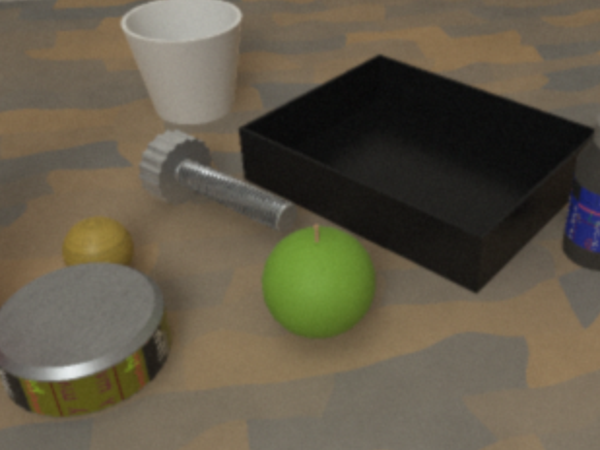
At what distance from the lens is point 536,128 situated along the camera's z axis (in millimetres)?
553

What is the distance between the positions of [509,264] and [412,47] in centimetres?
33.2

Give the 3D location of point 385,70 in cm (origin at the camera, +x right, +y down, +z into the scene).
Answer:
(7.1, -12.8, 63.3)

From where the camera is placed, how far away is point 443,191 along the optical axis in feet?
1.77

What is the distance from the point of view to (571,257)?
47.2 centimetres

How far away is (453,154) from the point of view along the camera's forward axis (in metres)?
0.58

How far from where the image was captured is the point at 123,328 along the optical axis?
15.89 inches

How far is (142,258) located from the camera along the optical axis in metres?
0.50

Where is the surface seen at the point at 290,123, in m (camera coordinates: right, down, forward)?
(-0.006, -0.076, 0.579)

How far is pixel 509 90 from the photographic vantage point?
66.2 cm

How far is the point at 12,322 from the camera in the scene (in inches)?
16.25

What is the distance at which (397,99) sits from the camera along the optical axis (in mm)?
640

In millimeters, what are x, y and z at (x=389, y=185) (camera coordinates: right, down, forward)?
(64, -28, 548)

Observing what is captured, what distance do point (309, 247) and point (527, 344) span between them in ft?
0.44

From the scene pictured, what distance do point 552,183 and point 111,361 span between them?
0.28 meters
